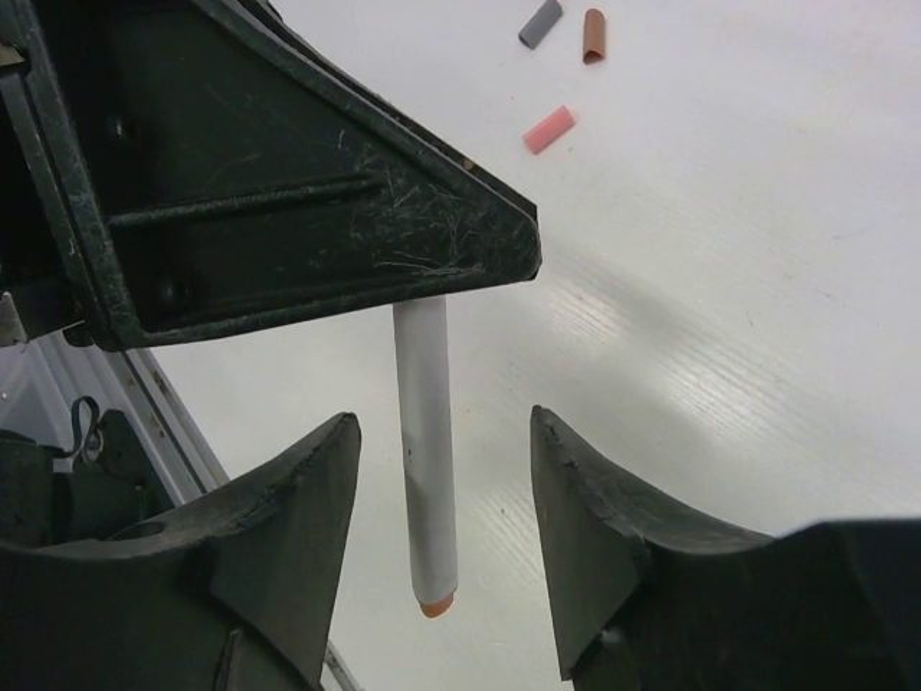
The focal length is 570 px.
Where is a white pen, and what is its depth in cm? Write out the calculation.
Pixel: (420, 320)
Opposite edges: (403, 458), (452, 456)
Apparent size = sqrt((452 - 403)^2 + (458 - 456)^2) = 49 px
True size: about 1.2 cm
Distance from the camera = focal length * true size / apparent size = 570 * 1.2 / 49 = 14.0 cm
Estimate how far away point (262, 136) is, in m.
0.104
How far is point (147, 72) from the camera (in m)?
0.100
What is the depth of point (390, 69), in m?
0.423
